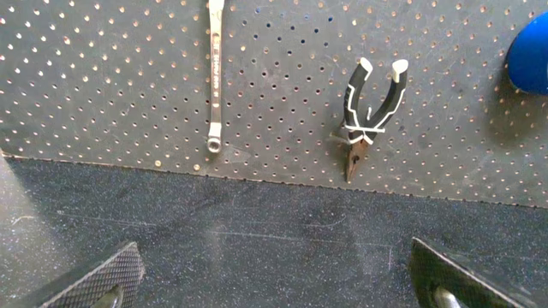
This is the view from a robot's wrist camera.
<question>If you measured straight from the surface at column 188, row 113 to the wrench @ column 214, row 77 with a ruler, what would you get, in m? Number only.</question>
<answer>0.059</answer>
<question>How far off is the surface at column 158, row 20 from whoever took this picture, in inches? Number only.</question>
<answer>11.6</answer>
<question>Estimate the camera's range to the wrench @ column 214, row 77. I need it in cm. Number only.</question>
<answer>31.1</answer>
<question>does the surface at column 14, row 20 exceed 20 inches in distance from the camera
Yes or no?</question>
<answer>No.</answer>
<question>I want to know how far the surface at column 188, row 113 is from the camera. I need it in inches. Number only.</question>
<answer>13.4</answer>
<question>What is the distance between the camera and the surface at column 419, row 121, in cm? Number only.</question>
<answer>33.9</answer>
